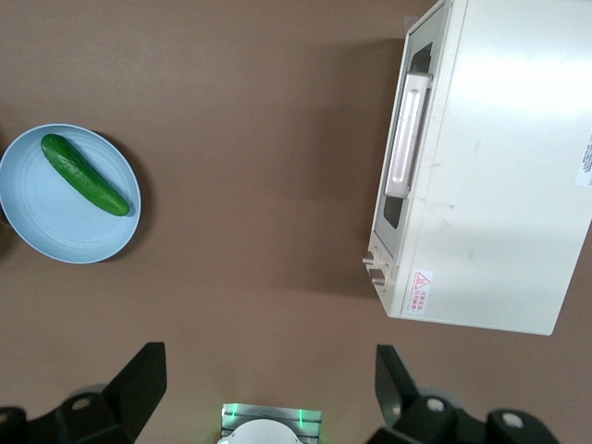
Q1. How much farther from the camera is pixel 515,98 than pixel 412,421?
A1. 26.8 centimetres

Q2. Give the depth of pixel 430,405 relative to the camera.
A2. 9.3 centimetres

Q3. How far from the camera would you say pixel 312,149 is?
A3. 57.7 centimetres

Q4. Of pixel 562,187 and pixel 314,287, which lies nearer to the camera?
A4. pixel 562,187

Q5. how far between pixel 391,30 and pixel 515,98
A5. 25.3 centimetres

